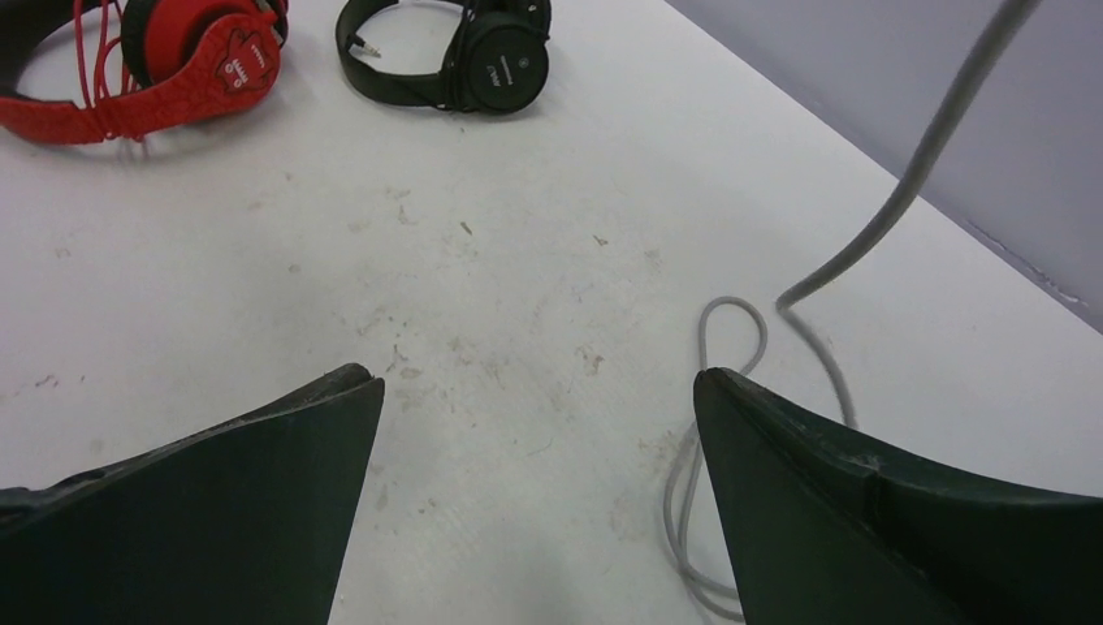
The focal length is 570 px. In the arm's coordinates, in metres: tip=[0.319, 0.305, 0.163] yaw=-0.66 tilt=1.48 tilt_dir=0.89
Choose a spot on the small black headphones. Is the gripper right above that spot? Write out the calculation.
Small black headphones: at (492, 77)
Going straight down, the gripper lands at: (487, 531)
Error right in the picture ~ -0.017 m
Error up in the picture ~ 0.308 m
Picture right, in the arm's axes = (cos(yaw), sin(yaw)) = (cos(-0.66), sin(-0.66)) = (0.790, -0.613)
Picture up, in the arm's axes = (-sin(yaw), cos(yaw)) = (0.613, 0.790)
Move = error right * picture right + error up * picture up = -0.017 * (0.790, -0.613) + 0.308 * (0.613, 0.790) = (0.175, 0.254) m
Target = tip + move = (0.319, 0.305) + (0.175, 0.254) = (0.494, 0.559) m
Length of the move = sqrt(0.175**2 + 0.254**2) = 0.308 m
Lined up (within 0.02 m)? 0.308 >= 0.02, so no
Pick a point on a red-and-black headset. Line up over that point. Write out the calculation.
Red-and-black headset: at (200, 44)
Going straight down, the gripper lands at: (487, 531)
Error right in the picture ~ -0.192 m
Error up in the picture ~ 0.254 m
Picture right, in the arm's axes = (cos(yaw), sin(yaw)) = (cos(-0.66), sin(-0.66)) = (0.790, -0.613)
Picture up, in the arm's axes = (-sin(yaw), cos(yaw)) = (0.613, 0.790)
Move = error right * picture right + error up * picture up = -0.192 * (0.790, -0.613) + 0.254 * (0.613, 0.790) = (0.004, 0.318) m
Target = tip + move = (0.319, 0.305) + (0.004, 0.318) = (0.323, 0.623) m
Length of the move = sqrt(0.004**2 + 0.318**2) = 0.318 m
Lined up before the move (within 0.02 m)? 0.318 >= 0.02, so no
